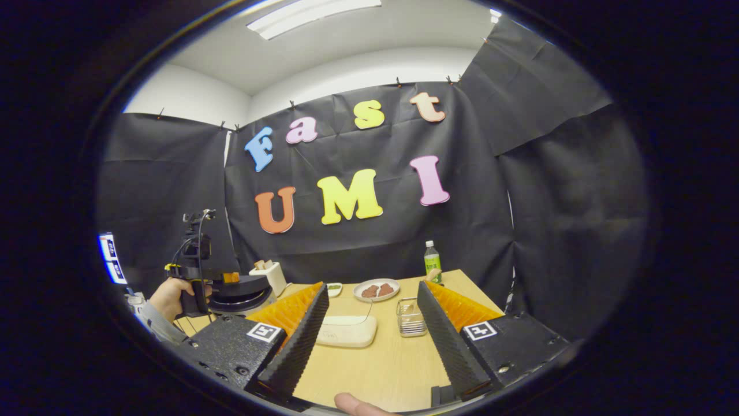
**Question:** Tell me by how much the spot at pixel (273, 129) is farther from the camera than the spot at pixel (496, 237). Report lengths in centimetres. Number only.
**Answer:** 25.5

**Question:** Tell me by how much the spot at pixel (280, 153) is farther from the camera than the spot at pixel (403, 253). Report lengths in centimetres. Number only.
**Answer:** 14.3

**Question:** What depth does the camera see the spot at pixel (483, 215) at? Report lengths in centimetres. Number only.
**Answer:** 88.6

**Question:** What depth would a depth sensor at the camera report for the spot at pixel (395, 171)? Report lengths in centimetres. Number only.
**Answer:** 100.0

**Question:** For this image, determine the depth of the spot at pixel (297, 182). Report lengths in centimetres. Number only.
**Answer:** 106.3

**Question:** Find the real distance, not the image one, between the spot at pixel (273, 129) and the spot at pixel (297, 182). Report lengths in centimetres. Number only.
**Answer:** 55.2

